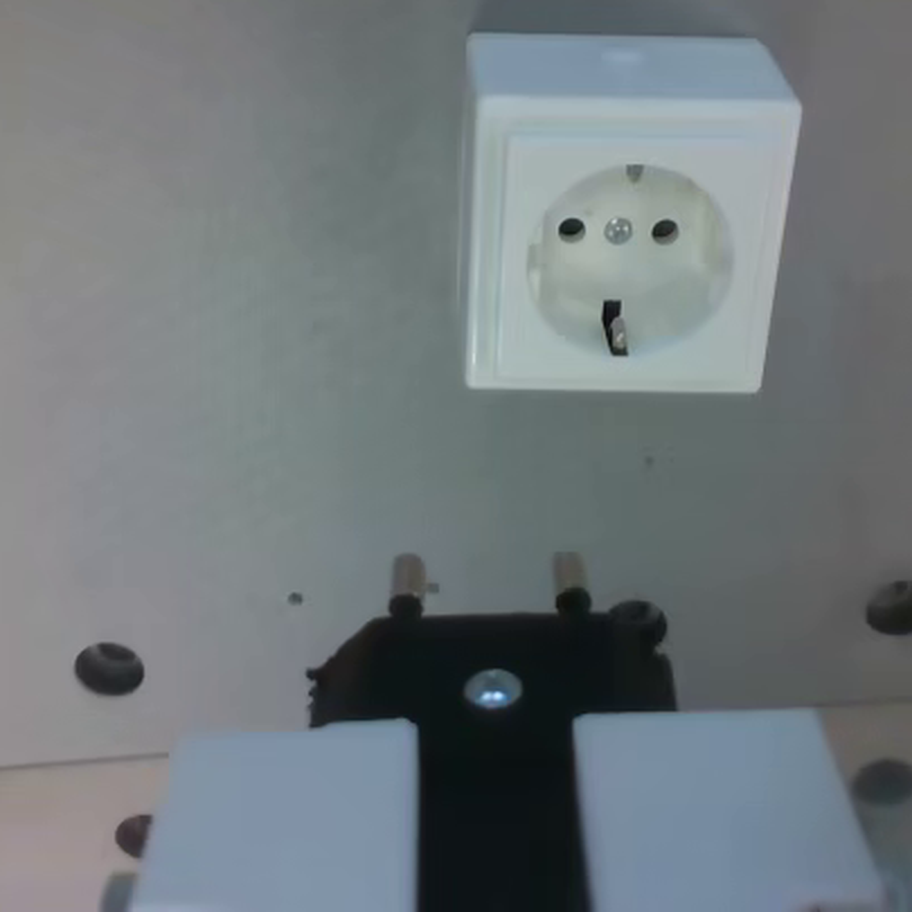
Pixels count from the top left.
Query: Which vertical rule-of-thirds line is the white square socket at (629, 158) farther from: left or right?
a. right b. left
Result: b
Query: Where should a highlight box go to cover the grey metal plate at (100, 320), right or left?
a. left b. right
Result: a
